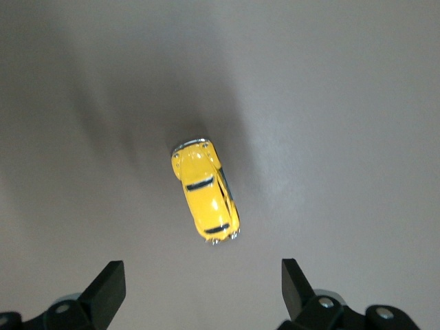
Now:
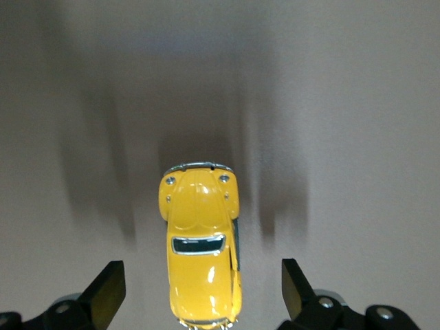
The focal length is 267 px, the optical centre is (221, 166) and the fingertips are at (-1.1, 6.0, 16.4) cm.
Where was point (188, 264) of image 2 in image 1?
[197, 195]
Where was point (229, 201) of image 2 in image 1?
[211, 157]
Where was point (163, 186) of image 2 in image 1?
[173, 159]
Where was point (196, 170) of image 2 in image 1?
[189, 146]
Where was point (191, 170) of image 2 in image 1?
[186, 147]
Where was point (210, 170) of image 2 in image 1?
[196, 144]
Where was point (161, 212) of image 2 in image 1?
[176, 173]
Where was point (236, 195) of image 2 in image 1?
[214, 153]
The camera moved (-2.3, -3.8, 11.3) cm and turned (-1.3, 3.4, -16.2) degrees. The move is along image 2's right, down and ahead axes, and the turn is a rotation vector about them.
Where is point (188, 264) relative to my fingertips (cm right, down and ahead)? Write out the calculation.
Match in image 1: (197, 195)
Lens distortion: small
Without the rotation = (197, 195) rotated by (1.3, -3.4, 16.2) degrees = (175, 179)
Parallax in y = 179 - 264 = -85 px
Pixels from centre = 179 - 166 = 13 px
Depth = (focal length * move down - pixels from centre * move ahead) / parallax = (267 * (-3.8) - 13 * 11.3) / (-85) = (-1014.6 - 146.9) / (-85) = -1161.5 / (-85) = 13.7 cm
Right of the camera = (x - centre x) * depth / focal length = (188 - 221) * 13.7 / 267 = -1.7 cm
Down from the camera = (y - centre y) * depth / focal length = (264 - 166) * 13.7 / 267 = 5.0 cm
Offset = (right, down, depth) - fingertips = (-1.7, 5.0, 13.7) - (-1.1, 6.0, 16.4) = (-0.6, -1.0, -2.7) cm
Would the fingertips close on that exact spot? maybe
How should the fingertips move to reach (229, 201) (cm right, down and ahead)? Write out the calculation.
Match in image 1: (211, 157)
Lens distortion: small
Without the rotation = (211, 157) rotated by (1.3, -3.4, 16.2) degrees = (199, 146)
Parallax in y = 146 - 201 = -55 px
Pixels from centre = 146 - 166 = -20 px
Depth = (focal length * move down - pixels from centre * move ahead) / parallax = (267 * (-3.8) - (-20) * 11.3) / (-55) = (-1014.6 - (-226)) / (-55) = -788.6 / (-55) = 14.3 cm
Right of the camera = (x - centre x) * depth / focal length = (229 - 221) * 14.3 / 267 = 0.4 cm
Down from the camera = (y - centre y) * depth / focal length = (201 - 166) * 14.3 / 267 = 1.9 cm
Offset = (right, down, depth) - fingertips = (0.4, 1.9, 14.3) - (-1.1, 6.0, 16.4) = (1.5, -4.1, -2.1) cm
Would the fingertips close on that exact spot? no
